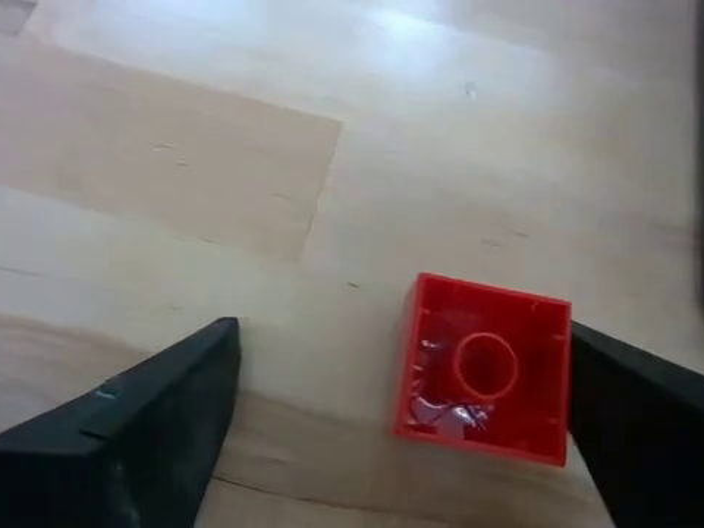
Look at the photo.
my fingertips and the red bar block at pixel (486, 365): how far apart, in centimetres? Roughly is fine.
Around 2 cm, I'd say.

